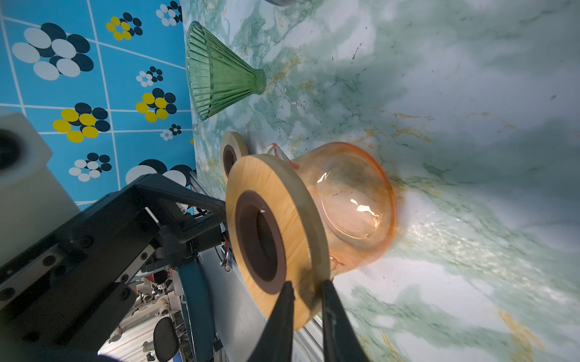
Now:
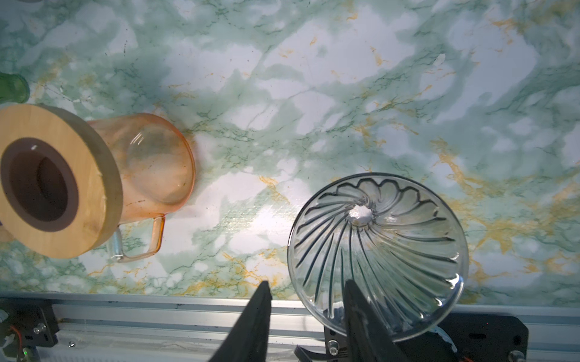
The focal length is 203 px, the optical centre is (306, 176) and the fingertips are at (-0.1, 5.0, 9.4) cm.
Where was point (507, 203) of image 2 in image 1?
out of view
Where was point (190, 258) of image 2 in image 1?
[344, 303]
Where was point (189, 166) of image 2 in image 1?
[385, 222]
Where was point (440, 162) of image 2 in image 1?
out of view
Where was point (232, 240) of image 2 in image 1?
[401, 335]
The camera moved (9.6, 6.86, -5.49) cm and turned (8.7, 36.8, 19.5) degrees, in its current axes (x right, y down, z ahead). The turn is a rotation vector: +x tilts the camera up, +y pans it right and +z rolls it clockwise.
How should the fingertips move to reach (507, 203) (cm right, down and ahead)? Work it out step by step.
Same point in image 1: out of view, so can't triangulate
Estimated depth ≈ 18.7 cm
Right of the camera = (x - centre x) × depth / focal length = (507 - 306) × 18.7 / 203 = 18.5 cm
Down from the camera = (y - centre y) × depth / focal length = (203 - 176) × 18.7 / 203 = 2.5 cm
Offset = (right, down, depth) - fingertips = (18.5, 2.5, 18.7) - (-0.1, 5.0, 9.4) = (18.6, -2.5, 9.3) cm
If I closed now, would that point be between the fingertips? no
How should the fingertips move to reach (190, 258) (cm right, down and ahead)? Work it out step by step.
Same point in image 1: (344, 303)
Lens distortion: small
With the camera's turn undone = (344, 303) rotated by (-8.7, -36.8, -19.5) degrees = (261, 354)
Shift in y = 354 - 258 = 96 px
Pixels from centre = 354 - 176 = 178 px
Depth = (focal length × move down - pixels from centre × move ahead) / shift = (203 × 6.86 - 178 × (-5.49)) / 96 = (1392.58 - (-977.22)) / 96 = 2369.8 / 96 = 24.7 cm
Right of the camera ≈ -14.2 cm
Down from the camera ≈ 9.5 cm
Offset = (right, down, depth) - fingertips = (-14.2, 9.5, 24.7) - (-0.1, 5.0, 9.4) = (-14.1, 4.5, 15.3) cm
If I closed now, would that point be between the fingertips? no
